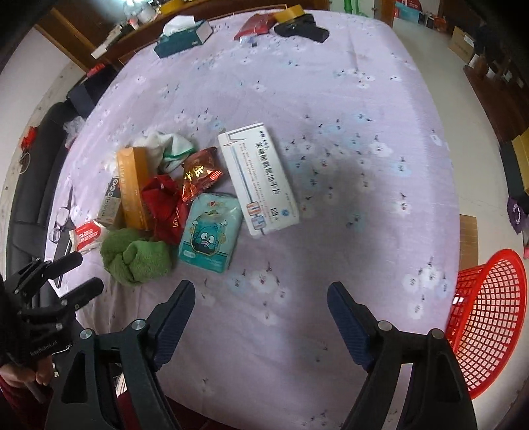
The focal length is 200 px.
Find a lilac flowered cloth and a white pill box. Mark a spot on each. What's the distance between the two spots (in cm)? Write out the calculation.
Lilac flowered cloth: at (331, 149), depth ≈ 20.8 cm
White pill box: at (260, 179), depth ≈ 19.1 cm
Offset across the image ≈ 9.1 cm
Depth offset = 20.8 − 19.1 = 1.7 cm
Distance = √(offset across the image² + depth offset²) = √(9.1² + 1.7²) = 9.3 cm
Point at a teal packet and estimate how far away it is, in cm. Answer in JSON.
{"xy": [212, 232], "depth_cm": 19.9}
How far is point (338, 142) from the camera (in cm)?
20.8
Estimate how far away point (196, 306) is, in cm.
20.8
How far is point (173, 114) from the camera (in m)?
0.285
